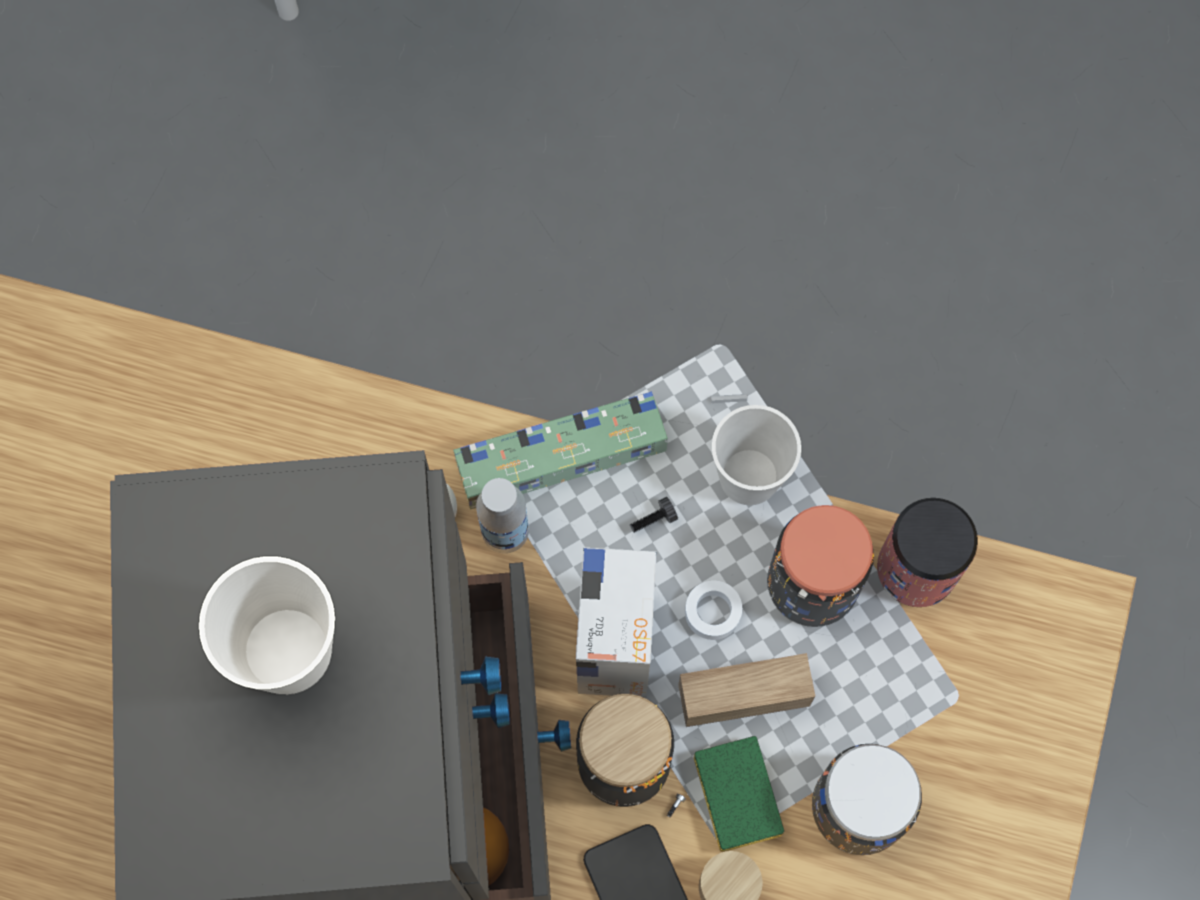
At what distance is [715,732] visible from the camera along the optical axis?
5.978ft

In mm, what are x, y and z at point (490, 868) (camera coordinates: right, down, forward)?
(-92, 352, 1722)

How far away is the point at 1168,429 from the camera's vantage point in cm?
265.3

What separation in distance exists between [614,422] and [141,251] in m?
1.09

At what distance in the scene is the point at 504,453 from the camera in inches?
73.13

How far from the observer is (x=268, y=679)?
1396 millimetres

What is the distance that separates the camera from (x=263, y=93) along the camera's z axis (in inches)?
110.16

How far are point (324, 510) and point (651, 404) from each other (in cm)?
50.4

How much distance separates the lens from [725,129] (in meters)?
2.78

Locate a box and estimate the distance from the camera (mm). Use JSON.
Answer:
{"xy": [565, 447], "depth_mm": 1859}

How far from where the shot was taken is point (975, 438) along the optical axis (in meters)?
2.65

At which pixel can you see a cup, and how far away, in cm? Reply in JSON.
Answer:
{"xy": [269, 625], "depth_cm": 140.7}

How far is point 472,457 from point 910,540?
40.0 cm

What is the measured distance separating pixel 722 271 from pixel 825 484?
32.1cm

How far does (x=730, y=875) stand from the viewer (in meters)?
1.74

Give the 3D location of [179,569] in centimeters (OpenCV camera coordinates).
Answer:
(-29.2, 8.3, 142.3)

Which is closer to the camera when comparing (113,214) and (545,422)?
(545,422)

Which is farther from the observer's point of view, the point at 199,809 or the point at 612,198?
the point at 612,198

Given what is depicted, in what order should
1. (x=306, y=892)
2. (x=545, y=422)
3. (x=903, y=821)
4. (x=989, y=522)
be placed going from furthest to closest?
(x=989, y=522), (x=545, y=422), (x=903, y=821), (x=306, y=892)
